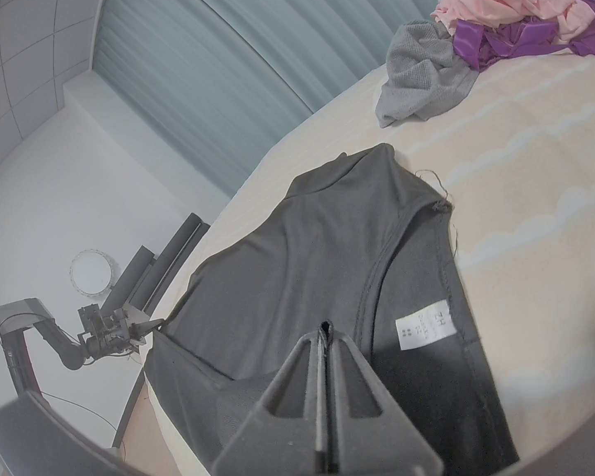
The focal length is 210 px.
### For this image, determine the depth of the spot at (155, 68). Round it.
Depth: 149 cm.

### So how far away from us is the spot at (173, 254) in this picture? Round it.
215 cm, roughly.

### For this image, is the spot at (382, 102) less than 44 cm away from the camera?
yes

